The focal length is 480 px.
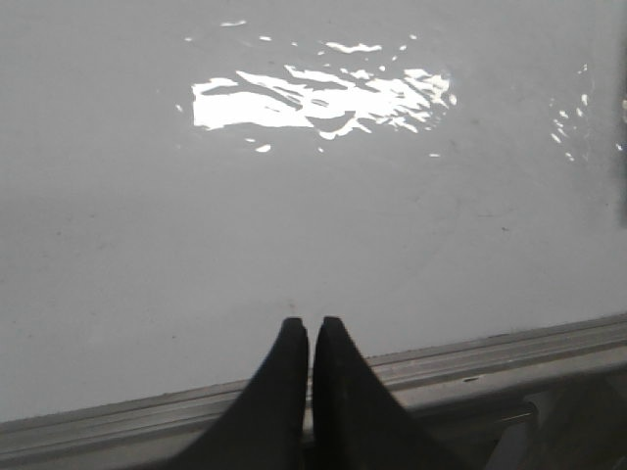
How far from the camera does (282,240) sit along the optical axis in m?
0.176

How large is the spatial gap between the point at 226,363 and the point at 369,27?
0.484 ft

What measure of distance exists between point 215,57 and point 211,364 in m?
0.112

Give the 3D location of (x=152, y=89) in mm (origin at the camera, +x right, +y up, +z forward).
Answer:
(-58, 45, 174)

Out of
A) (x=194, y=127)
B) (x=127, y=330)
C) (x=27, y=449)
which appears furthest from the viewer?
(x=194, y=127)

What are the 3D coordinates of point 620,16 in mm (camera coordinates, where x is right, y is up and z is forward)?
(150, 98, 238)

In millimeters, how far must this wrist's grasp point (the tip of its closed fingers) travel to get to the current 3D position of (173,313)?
62

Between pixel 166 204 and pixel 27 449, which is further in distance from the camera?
pixel 166 204

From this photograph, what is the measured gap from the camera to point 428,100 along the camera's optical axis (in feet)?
0.681

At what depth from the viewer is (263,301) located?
169 millimetres

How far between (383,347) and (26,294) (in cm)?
11.6

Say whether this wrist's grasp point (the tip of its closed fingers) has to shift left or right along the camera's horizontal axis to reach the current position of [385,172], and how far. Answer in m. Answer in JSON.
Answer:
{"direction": "right", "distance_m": 0.029}

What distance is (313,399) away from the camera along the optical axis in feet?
0.340

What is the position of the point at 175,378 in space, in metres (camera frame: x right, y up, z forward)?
(-0.043, -0.051, 0.151)

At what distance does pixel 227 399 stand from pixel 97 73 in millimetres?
120

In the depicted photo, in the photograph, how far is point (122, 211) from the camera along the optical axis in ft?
0.538

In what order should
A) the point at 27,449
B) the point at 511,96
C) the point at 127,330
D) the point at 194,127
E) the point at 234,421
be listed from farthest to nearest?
1. the point at 511,96
2. the point at 194,127
3. the point at 127,330
4. the point at 27,449
5. the point at 234,421

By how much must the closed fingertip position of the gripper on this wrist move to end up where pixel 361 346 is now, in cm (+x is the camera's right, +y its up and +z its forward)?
(1.7, -1.3, 5.4)

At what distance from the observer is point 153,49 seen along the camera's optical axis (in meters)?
0.177

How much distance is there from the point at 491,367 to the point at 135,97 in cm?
15.8

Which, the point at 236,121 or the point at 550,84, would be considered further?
the point at 550,84

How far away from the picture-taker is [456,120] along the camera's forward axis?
0.210 m

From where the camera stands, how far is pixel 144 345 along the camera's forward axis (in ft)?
0.497

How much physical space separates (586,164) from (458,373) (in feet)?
0.386

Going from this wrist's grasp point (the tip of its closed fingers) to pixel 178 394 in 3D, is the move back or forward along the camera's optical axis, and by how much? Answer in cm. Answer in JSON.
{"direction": "forward", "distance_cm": 3.2}

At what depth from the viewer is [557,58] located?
228mm

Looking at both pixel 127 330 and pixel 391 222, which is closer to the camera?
pixel 127 330
